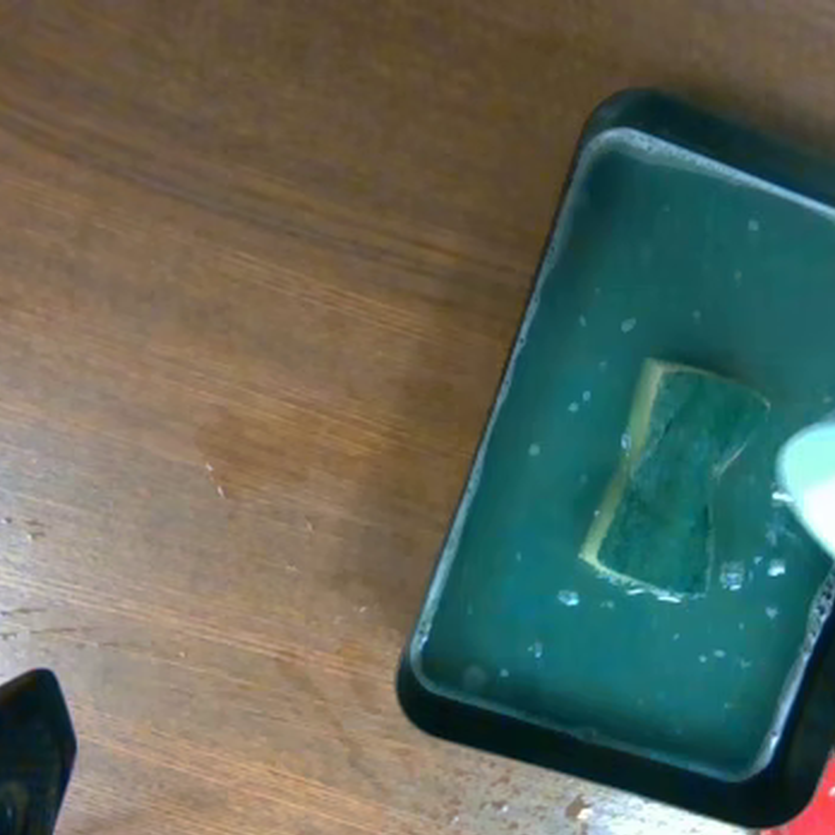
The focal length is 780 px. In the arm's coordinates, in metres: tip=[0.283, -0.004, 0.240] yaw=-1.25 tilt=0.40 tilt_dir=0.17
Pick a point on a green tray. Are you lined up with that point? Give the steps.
Green tray: pixel (517, 577)
Where the gripper would land: (421, 472)
Offset right in the image ≈ 0.042 m
Offset up in the image ≈ -0.045 m
Image right, in the arm's axes = (cos(yaw), sin(yaw)) = (cos(-1.25), sin(-1.25)) = (0.315, -0.949)
Image up, in the arm's axes = (-sin(yaw), cos(yaw)) = (0.949, 0.315)
Move = offset right × image right + offset up × image up = 0.042 × (0.315, -0.949) + (-0.045) × (0.949, 0.315) = (-0.029, -0.054) m
Goal = tip + move = (0.283, -0.004) + (-0.029, -0.054) = (0.254, -0.058) m
Distance to move = √((-0.029)² + (-0.054)²) = 0.061 m
Lined up (within 0.02 m)? 0.061 ≥ 0.02, so no
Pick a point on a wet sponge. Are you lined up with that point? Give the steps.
Wet sponge: pixel (675, 476)
Where the gripper would land: (421, 472)
Offset right in the image ≈ 0.107 m
Offset up in the image ≈ 0.001 m
Image right, in the arm's axes = (cos(yaw), sin(yaw)) = (cos(-1.25), sin(-1.25)) = (0.315, -0.949)
Image up, in the arm's axes = (-sin(yaw), cos(yaw)) = (0.949, 0.315)
Move = offset right × image right + offset up × image up = 0.107 × (0.315, -0.949) + 0.001 × (0.949, 0.315) = (0.035, -0.101) m
Goal = tip + move = (0.283, -0.004) + (0.035, -0.101) = (0.318, -0.105) m
Distance to move = √(0.035² + (-0.101)²) = 0.107 m
Lined up (within 0.02 m)? 0.107 ≥ 0.02, so no
